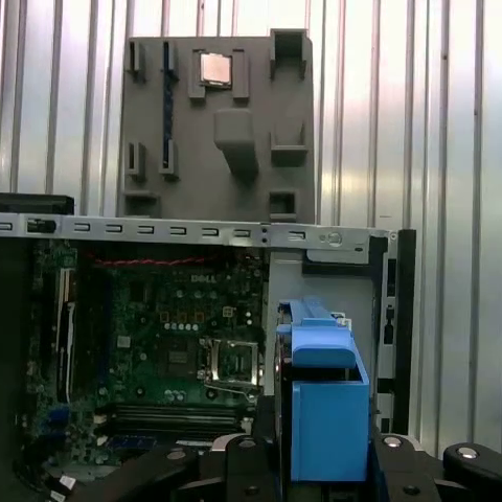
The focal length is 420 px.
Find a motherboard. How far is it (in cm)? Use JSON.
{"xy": [146, 344], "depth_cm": 43.6}
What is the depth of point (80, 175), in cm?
45.9
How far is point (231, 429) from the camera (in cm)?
42.6
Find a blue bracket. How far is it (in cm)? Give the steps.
Pixel: (331, 408)
Edges: (292, 393), (368, 386)
Apparent span = sqrt((368 - 292)^2 + (393 - 386)^2) = 76 px
Physical span ≈ 2.1 cm
Distance = focal length * physical span / apparent span = 420 * 2.1 / 76 = 11.6 cm
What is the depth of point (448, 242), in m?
0.466
